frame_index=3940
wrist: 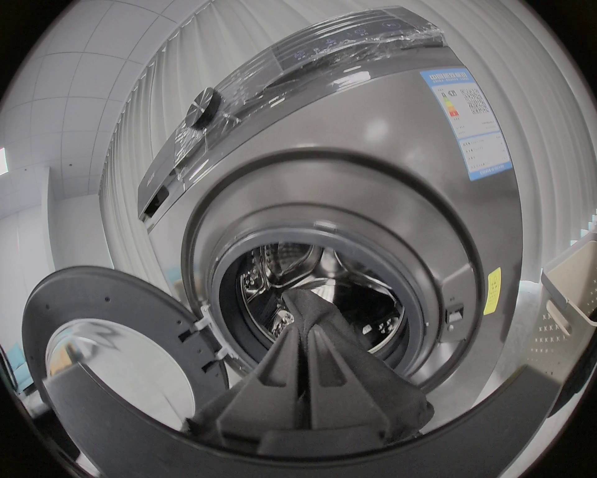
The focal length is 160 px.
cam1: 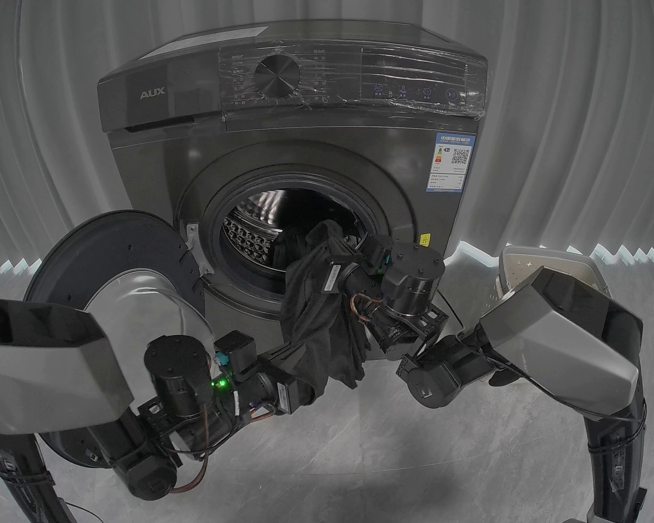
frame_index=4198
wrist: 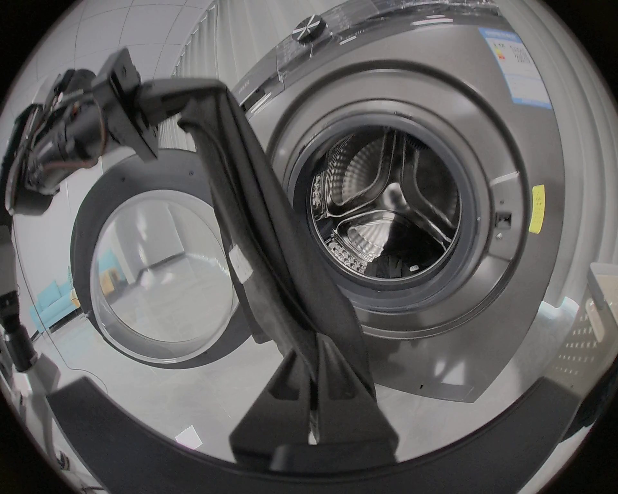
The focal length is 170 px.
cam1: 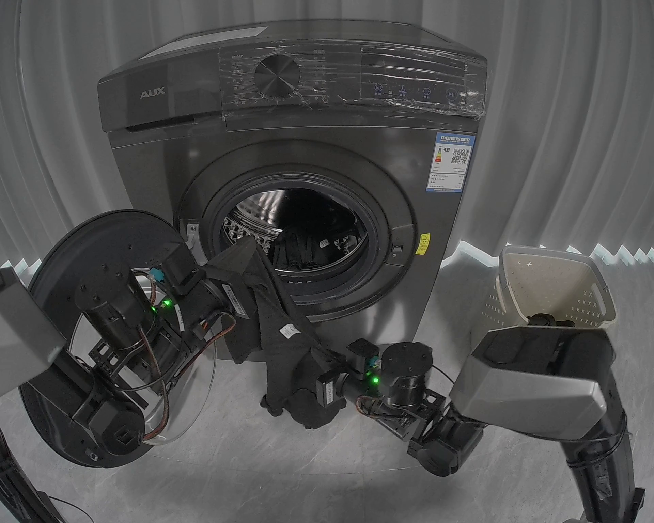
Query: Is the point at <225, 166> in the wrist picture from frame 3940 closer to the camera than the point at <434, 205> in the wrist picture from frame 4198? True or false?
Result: true
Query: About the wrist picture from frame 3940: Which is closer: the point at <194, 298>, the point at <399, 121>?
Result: the point at <399, 121>
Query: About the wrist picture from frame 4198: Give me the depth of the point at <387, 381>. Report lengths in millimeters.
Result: about 342 millimeters
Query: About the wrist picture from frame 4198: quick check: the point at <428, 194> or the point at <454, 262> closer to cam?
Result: the point at <454, 262>
